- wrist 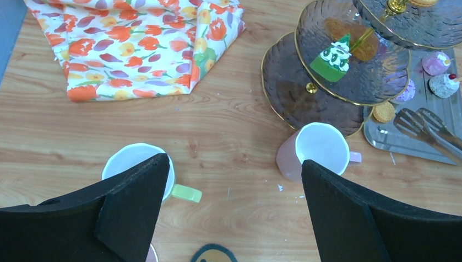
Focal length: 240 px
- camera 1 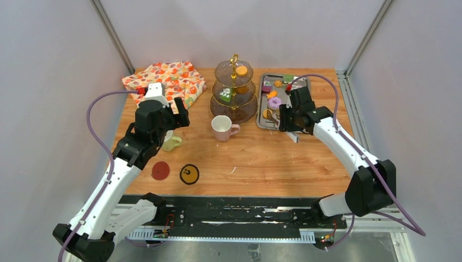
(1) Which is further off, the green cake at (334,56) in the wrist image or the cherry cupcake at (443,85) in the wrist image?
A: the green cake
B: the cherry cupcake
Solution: B
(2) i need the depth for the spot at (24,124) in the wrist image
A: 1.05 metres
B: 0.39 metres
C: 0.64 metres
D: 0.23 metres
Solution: B
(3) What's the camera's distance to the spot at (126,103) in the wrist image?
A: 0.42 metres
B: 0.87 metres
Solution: A
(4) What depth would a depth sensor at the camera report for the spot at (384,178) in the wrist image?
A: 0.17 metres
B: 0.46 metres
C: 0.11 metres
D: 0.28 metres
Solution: B
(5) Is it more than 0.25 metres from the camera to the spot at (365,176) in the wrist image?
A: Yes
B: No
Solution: A
